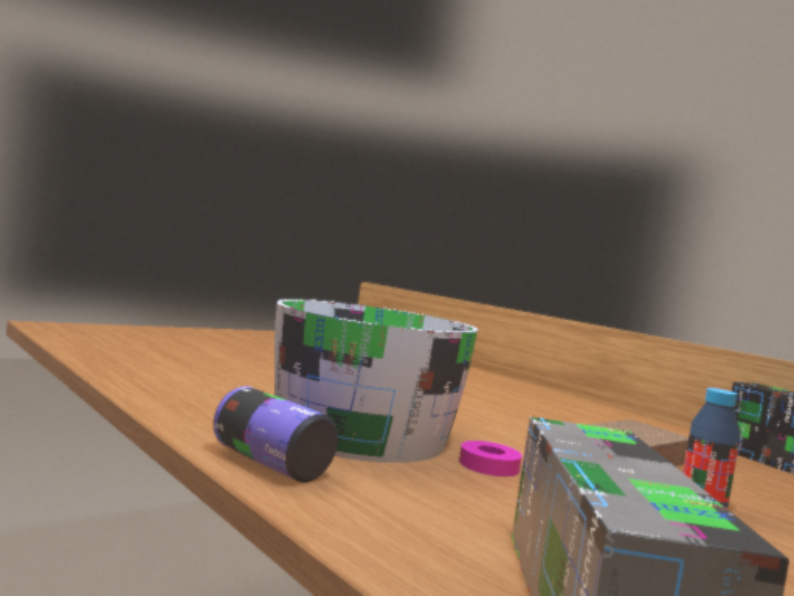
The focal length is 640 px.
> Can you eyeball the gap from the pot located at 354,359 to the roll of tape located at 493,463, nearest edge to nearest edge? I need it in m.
0.02
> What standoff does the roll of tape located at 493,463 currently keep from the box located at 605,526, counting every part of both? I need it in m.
0.16
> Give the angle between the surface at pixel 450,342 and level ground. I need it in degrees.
88
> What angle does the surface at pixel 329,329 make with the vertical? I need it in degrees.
2
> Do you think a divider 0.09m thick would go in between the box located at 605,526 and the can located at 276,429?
Yes.
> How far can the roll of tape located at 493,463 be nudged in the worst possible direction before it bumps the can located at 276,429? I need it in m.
0.17
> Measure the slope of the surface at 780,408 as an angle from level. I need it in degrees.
90
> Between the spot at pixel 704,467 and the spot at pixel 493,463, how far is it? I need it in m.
0.22
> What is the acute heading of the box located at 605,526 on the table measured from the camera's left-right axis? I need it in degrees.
87
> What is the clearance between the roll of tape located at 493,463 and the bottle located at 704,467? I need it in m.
0.17
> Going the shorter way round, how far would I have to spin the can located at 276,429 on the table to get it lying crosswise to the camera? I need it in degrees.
40
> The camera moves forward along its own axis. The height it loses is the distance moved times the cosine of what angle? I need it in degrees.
87
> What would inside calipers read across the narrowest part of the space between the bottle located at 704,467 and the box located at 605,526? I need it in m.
0.20
